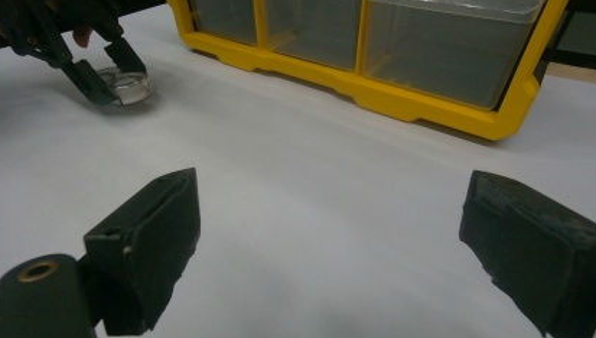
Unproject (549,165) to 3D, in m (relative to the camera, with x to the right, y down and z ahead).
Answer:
(0.184, -0.003, 0.228)

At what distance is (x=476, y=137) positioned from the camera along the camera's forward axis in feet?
0.838

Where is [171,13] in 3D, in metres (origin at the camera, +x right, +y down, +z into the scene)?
(-0.224, -0.274, 0.550)

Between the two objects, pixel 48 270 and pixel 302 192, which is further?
pixel 302 192

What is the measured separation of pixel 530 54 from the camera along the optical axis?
0.197 meters

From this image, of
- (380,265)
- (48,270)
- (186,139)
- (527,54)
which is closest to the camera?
(48,270)

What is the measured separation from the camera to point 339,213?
202mm

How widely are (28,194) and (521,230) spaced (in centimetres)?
29.0

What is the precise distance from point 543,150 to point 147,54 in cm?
44.8

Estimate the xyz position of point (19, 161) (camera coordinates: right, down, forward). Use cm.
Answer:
(-22.7, -0.6, 25.4)

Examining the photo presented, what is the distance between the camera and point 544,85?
12.36 inches

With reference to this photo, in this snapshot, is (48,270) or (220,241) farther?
(220,241)

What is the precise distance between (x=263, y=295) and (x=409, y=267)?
0.080m

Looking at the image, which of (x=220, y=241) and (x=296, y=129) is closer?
(x=220, y=241)

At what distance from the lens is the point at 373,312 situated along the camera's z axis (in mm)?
155

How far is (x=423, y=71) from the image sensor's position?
0.828 ft

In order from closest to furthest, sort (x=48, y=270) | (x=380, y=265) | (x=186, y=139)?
(x=48, y=270) → (x=380, y=265) → (x=186, y=139)

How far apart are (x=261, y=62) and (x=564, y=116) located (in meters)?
0.292

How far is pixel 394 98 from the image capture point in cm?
26.9

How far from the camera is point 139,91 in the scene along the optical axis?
0.285 metres

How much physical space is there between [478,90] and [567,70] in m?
0.197

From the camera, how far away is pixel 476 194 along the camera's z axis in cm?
8.5

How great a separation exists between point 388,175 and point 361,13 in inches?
5.30
